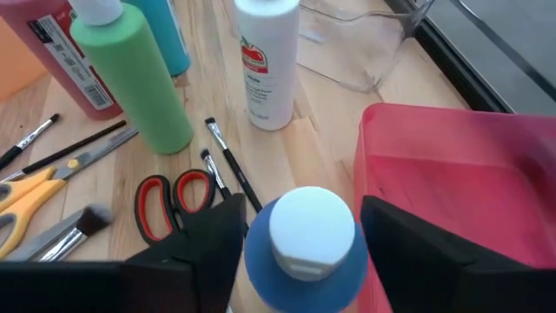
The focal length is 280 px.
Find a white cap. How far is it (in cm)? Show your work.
Pixel: (311, 226)
Edges: (312, 187), (312, 280)
Size in pixels = 280 - 187 = 93 px
True size ≈ 2.9 cm
Distance from the camera = focal length * true size / size in pixels = 280 * 2.9 / 93 = 8.7 cm
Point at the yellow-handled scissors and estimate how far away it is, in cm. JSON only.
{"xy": [23, 194], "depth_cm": 26.4}
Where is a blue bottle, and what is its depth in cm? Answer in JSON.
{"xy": [175, 55], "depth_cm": 33.8}
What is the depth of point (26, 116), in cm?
32.5
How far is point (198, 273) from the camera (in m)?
0.062
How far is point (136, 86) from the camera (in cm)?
21.7
